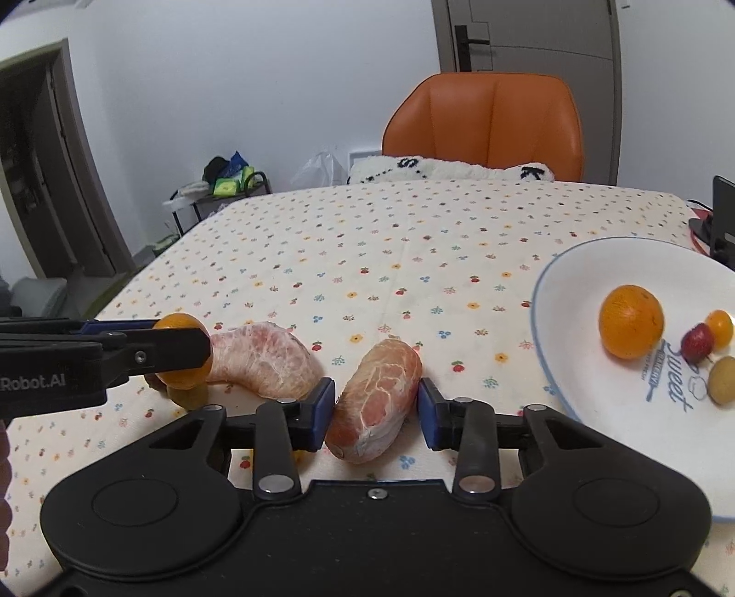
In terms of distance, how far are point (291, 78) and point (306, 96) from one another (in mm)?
132

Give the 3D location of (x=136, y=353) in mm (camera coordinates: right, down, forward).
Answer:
(-95, 20, 109)

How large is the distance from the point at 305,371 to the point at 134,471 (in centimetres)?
13.4

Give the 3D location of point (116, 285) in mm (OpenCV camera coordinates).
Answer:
(-2014, -138, 2078)

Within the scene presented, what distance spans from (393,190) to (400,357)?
1.111 ft

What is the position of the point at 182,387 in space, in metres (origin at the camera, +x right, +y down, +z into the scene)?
(-0.097, 0.042, 0.147)

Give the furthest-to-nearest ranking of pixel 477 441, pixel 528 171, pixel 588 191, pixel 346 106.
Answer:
pixel 346 106
pixel 528 171
pixel 588 191
pixel 477 441

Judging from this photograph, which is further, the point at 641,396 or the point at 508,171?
the point at 508,171

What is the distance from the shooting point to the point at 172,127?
65.57 inches

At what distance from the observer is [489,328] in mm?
206

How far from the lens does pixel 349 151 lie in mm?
1633

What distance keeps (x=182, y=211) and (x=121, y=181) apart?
831 millimetres

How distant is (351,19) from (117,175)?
6.726 feet

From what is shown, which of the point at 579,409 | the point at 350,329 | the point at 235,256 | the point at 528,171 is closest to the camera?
the point at 579,409

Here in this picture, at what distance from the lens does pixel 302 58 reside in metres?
1.349

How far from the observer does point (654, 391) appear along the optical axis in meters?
0.137

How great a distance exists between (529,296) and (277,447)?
205 mm

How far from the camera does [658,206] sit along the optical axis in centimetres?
32.4

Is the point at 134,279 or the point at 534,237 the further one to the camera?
the point at 134,279

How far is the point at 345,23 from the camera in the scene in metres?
1.210

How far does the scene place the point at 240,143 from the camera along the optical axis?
1689 mm

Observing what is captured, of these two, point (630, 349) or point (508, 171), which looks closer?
point (630, 349)

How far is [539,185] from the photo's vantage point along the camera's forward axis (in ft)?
1.322
